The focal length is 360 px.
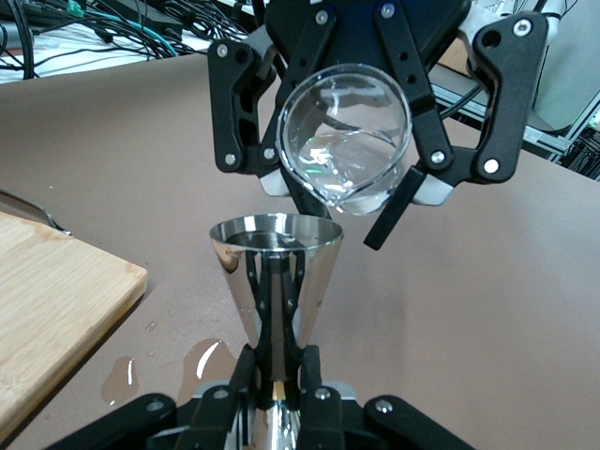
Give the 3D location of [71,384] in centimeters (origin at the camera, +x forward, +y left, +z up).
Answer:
(18.6, 12.0, -8.1)

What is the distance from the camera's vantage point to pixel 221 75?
0.18 m

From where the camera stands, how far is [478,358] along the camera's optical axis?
0.30 meters

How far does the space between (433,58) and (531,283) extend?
375 mm

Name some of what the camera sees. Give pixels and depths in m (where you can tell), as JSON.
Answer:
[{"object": "jigger", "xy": [275, 273], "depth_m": 0.118}, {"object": "clear glass cup", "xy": [345, 141]}]

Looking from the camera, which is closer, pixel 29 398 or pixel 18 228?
pixel 29 398

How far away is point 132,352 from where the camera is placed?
21.0 cm

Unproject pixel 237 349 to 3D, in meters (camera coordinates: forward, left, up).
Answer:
(0.235, 0.043, -0.078)

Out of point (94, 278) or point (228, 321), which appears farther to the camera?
point (228, 321)

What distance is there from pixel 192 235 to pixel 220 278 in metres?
0.05

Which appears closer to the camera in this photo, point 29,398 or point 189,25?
point 29,398

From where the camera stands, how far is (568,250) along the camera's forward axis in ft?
1.82

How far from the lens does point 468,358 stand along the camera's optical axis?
297 millimetres

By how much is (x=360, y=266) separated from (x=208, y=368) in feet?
0.59

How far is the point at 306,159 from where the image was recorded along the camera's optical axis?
16.0 centimetres

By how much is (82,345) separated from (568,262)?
1.976ft

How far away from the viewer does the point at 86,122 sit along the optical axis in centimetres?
39.7

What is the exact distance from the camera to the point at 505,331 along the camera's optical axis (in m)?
0.34
